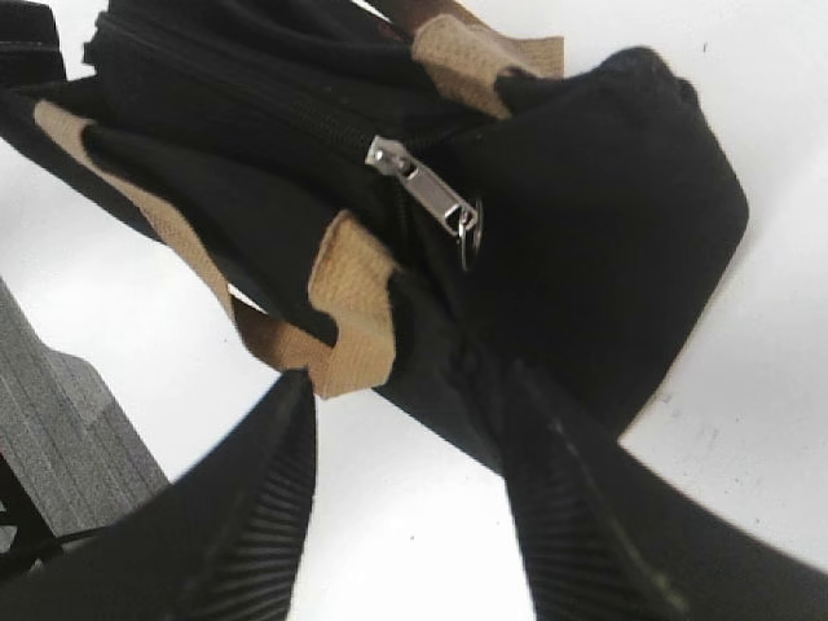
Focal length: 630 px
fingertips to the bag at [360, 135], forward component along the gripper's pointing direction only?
7.8 cm ahead.
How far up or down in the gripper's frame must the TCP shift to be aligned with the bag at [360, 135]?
You'd move 3.9 cm up.
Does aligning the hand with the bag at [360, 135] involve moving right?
No.
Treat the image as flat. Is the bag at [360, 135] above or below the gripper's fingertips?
The bag at [360, 135] appears above the gripper's fingertips in the image.
